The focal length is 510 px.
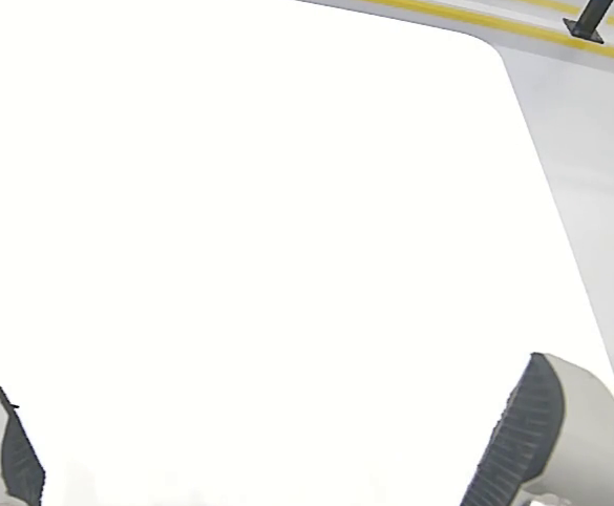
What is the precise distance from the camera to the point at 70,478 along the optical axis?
6.84 inches

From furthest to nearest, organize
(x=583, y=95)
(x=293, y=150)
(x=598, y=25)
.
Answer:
1. (x=598, y=25)
2. (x=583, y=95)
3. (x=293, y=150)

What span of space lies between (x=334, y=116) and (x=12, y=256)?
216 millimetres

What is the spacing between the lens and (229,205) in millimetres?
281

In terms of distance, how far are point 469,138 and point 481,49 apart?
0.455ft

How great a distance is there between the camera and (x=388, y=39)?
1.440ft

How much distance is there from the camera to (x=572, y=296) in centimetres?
28.2

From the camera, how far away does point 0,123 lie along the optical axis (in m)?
0.293

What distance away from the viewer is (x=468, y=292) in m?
0.269

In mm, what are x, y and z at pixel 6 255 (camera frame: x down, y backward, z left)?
(2, -234, 144)

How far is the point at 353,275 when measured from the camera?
263 mm

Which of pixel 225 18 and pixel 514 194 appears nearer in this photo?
pixel 514 194

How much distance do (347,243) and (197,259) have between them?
0.080 meters

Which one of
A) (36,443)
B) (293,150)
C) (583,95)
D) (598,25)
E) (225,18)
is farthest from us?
(598,25)

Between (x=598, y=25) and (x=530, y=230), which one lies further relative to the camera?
(x=598, y=25)

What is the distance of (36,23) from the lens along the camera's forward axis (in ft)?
1.204

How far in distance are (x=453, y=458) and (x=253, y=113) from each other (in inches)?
9.43

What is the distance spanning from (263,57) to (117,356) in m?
0.260

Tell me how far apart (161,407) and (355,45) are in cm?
32.9

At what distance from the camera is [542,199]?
1.092ft

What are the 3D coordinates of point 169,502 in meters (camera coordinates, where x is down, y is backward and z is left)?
(0.092, -0.174, 0.052)

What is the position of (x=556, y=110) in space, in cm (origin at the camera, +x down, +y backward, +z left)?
(-46.2, -178.2, -81.6)

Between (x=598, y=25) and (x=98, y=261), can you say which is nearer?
(x=98, y=261)
